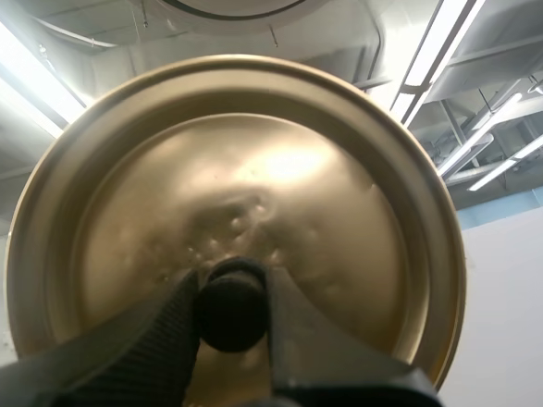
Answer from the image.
| pixel <13, 87> or pixel <438, 81> farther away | Pixel <438, 81> |
| pixel <16, 178> vs pixel <84, 296> farther | Pixel <16, 178> |
| sensor-to-pixel <443, 80> distance | 2.36 m |
| pixel <199, 224> distance from lens | 0.14 m |
